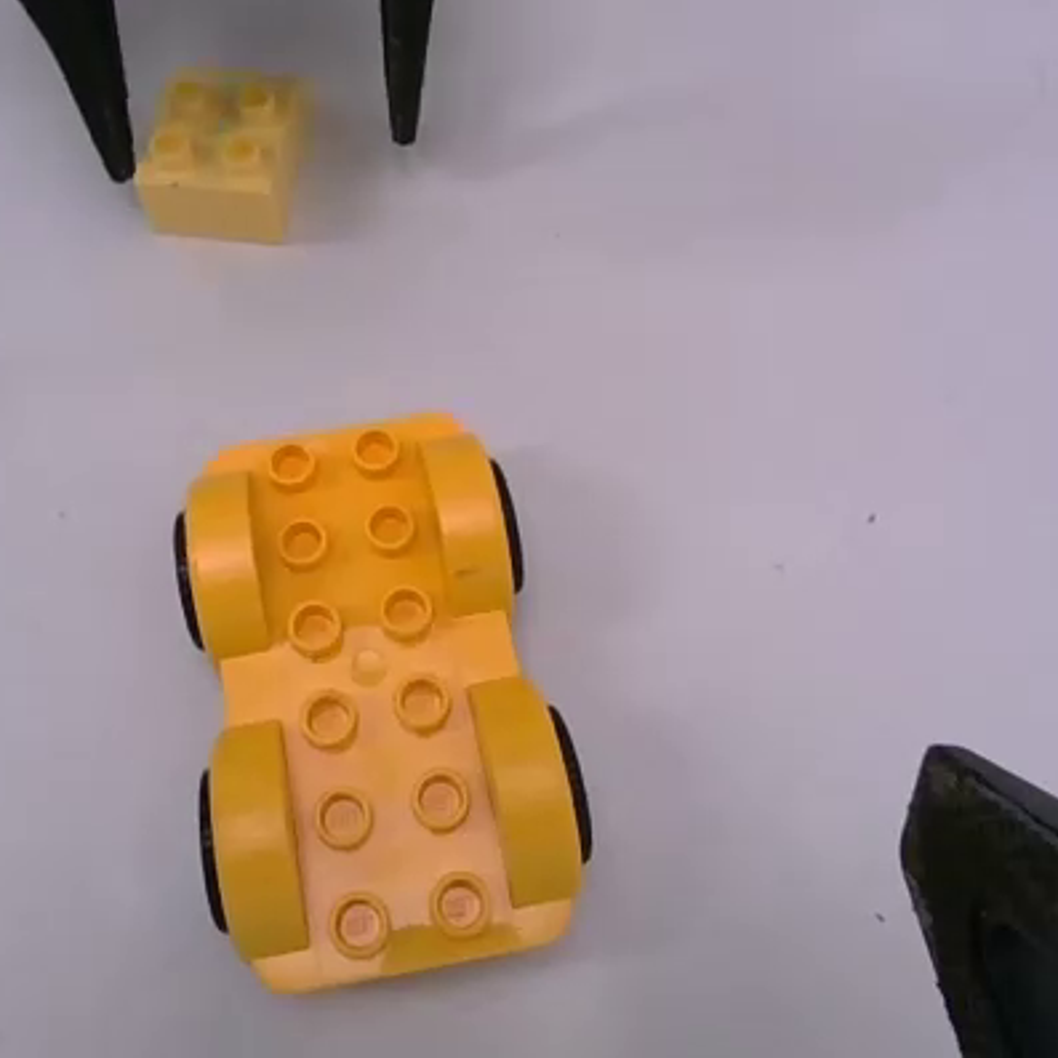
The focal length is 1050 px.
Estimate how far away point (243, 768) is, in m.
0.159
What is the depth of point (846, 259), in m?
0.241
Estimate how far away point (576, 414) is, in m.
0.223
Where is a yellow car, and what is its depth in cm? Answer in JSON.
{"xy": [393, 790], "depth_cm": 16.6}
